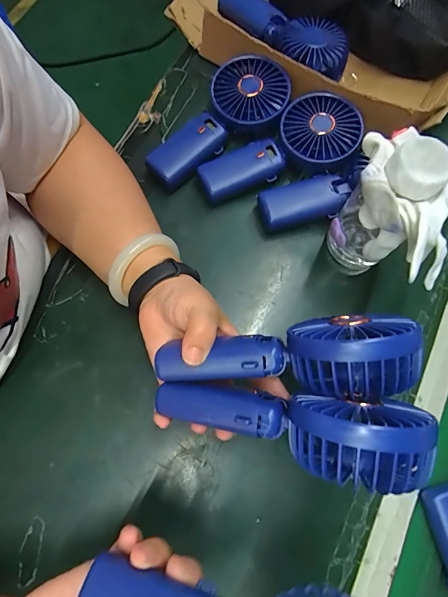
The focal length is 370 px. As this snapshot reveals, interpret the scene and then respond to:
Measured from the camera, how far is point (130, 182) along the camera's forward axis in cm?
36.2

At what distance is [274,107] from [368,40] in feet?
0.554

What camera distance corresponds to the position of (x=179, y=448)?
339mm

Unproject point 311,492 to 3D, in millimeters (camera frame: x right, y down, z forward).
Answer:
(79, 175, 332)

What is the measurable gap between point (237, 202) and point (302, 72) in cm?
15.5

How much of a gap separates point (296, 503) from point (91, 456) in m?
0.190

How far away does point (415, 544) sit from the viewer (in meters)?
0.341

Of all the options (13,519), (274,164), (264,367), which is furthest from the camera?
(274,164)

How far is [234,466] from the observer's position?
339mm

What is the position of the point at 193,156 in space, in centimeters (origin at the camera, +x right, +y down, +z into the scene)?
(-3.3, -15.6, 40.2)

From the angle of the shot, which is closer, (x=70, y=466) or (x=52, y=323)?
(x=70, y=466)

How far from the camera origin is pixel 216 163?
394mm

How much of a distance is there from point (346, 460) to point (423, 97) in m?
0.471

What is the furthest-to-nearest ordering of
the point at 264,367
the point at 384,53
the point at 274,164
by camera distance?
1. the point at 384,53
2. the point at 274,164
3. the point at 264,367

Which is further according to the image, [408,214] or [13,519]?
[13,519]

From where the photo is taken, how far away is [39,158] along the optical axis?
311 mm

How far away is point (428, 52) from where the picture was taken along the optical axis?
435 millimetres

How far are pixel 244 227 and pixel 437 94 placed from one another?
0.993 ft

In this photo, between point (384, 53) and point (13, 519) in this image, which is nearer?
point (13, 519)

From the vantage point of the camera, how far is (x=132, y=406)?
34.8 cm

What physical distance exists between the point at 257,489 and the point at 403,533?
0.451ft

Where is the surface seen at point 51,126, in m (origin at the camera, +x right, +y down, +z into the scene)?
(-0.143, -0.142, 0.303)

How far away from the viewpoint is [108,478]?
331 millimetres
